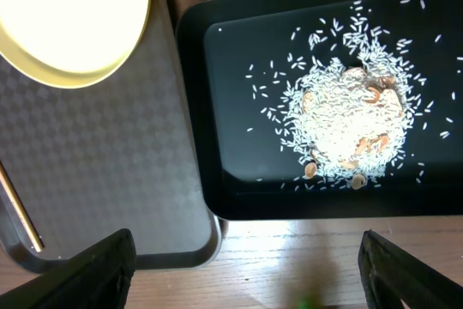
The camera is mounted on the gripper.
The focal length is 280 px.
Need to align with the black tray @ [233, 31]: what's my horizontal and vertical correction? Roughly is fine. left by 1 cm, up by 7 cm
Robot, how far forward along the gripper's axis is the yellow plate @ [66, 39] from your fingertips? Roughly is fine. 23 cm
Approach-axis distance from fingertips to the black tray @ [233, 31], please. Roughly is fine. 20 cm
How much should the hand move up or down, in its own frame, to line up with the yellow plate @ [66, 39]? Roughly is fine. up by 6 cm
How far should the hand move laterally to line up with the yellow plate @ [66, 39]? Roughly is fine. left by 18 cm
